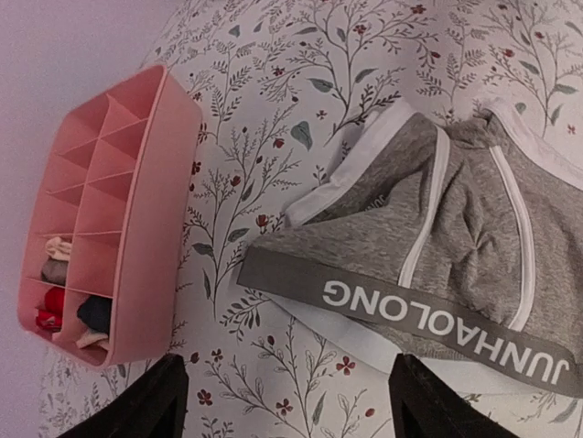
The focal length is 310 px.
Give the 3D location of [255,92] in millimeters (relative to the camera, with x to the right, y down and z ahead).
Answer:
(-40, -141, 327)

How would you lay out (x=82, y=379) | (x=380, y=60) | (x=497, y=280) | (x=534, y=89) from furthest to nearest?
(x=82, y=379) > (x=380, y=60) > (x=534, y=89) > (x=497, y=280)

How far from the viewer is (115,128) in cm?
33.4

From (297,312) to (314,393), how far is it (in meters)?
0.067

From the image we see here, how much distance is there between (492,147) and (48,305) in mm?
513

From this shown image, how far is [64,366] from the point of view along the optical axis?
33.3cm

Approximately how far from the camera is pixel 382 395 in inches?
7.85

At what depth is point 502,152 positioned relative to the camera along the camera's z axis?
0.677 ft

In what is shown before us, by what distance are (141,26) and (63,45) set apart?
159 millimetres

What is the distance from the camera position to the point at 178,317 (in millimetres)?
282

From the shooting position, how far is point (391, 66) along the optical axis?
0.273m

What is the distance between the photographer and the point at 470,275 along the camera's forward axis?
7.10 inches

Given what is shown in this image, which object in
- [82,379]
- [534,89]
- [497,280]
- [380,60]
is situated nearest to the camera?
[497,280]

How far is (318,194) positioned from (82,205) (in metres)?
0.254

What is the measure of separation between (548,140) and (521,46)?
0.114 m

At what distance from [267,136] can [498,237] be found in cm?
22.6

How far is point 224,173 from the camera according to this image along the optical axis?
1.013 ft

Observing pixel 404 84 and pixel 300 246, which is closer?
pixel 300 246

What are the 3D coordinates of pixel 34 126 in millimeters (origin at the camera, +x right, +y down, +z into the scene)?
(-361, -128, 321)

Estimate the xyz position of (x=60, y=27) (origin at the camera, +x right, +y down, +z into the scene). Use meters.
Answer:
(-0.340, -0.282, 0.311)

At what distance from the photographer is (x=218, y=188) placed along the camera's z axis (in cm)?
30.7

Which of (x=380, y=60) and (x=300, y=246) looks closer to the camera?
(x=300, y=246)

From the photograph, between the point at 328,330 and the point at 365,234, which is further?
the point at 328,330
